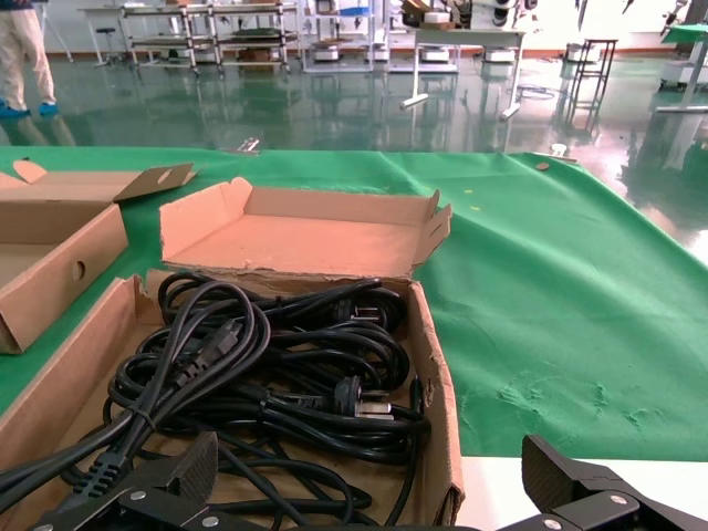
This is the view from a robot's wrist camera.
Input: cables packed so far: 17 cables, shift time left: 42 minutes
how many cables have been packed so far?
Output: 17 cables have been packed so far.
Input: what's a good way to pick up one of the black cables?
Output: grip it by its bundled middle and lift slowly so it doesn't snag on the others.
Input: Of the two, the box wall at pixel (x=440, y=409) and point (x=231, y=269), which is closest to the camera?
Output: Going with the box wall at pixel (x=440, y=409).
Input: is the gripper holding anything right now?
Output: no, nothing
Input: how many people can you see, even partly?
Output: just one
